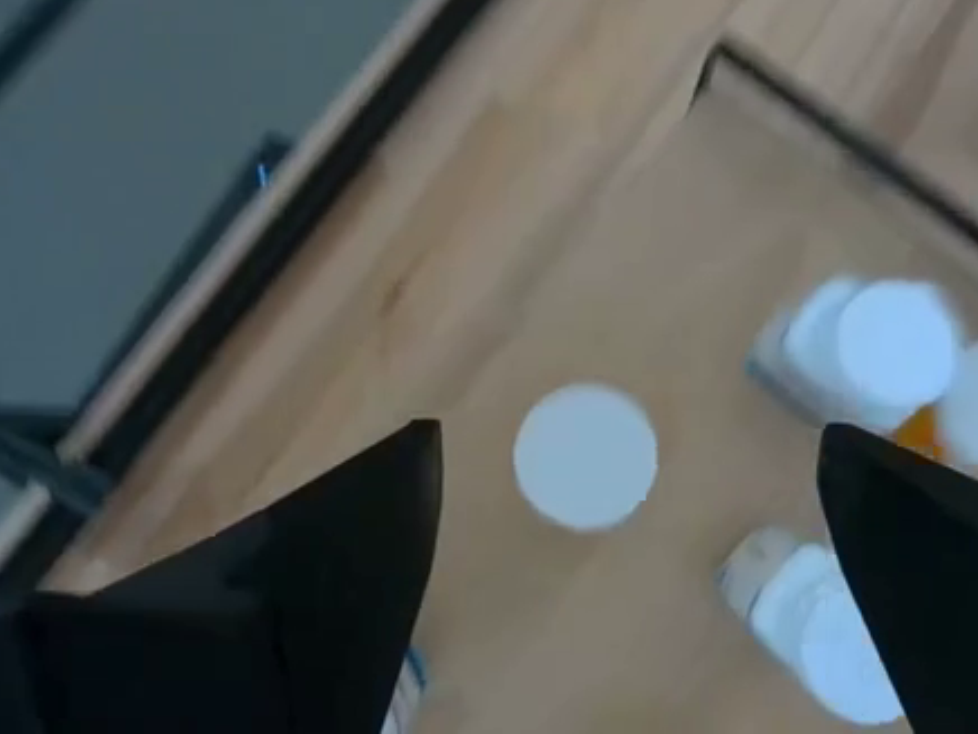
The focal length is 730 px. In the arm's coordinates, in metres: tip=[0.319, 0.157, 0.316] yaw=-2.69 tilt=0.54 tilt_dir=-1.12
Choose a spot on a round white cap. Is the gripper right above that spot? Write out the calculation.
Round white cap: pixel (586, 445)
Where the gripper would land: (612, 469)
Error right in the picture ≈ -0.008 m
Error up in the picture ≈ 0.007 m
Picture right, in the arm's axes = (cos(yaw), sin(yaw)) = (cos(-2.69), sin(-2.69)) = (-0.900, -0.436)
Picture up, in the arm's axes = (-sin(yaw), cos(yaw)) = (0.436, -0.900)
Move = error right × picture right + error up × picture up = -0.008 × (-0.900, -0.436) + 0.007 × (0.436, -0.900) = (0.010, -0.003) m
Target = tip + move = (0.319, 0.157) + (0.010, -0.003) = (0.329, 0.154) m
Length of the move = √(0.010² + (-0.003)²) = 0.010 m
Lined up (within 0.02 m)? 0.010 < 0.02, so yes
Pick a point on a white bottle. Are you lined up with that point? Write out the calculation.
White bottle: pixel (781, 577)
Where the gripper would land: (612, 469)
Error right in the picture ≈ 0.054 m
Error up in the picture ≈ -0.034 m
Picture right, in the arm's axes = (cos(yaw), sin(yaw)) = (cos(-2.69), sin(-2.69)) = (-0.900, -0.436)
Picture up, in the arm's axes = (-sin(yaw), cos(yaw)) = (0.436, -0.900)
Move = error right × picture right + error up × picture up = 0.054 × (-0.900, -0.436) + (-0.034) × (0.436, -0.900) = (-0.063, 0.007) m
Target = tip + move = (0.319, 0.157) + (-0.063, 0.007) = (0.256, 0.164) m
Length of the move = √((-0.063)² + 0.007²) = 0.063 m
Lined up (within 0.02 m)? 0.063 ≥ 0.02, so no
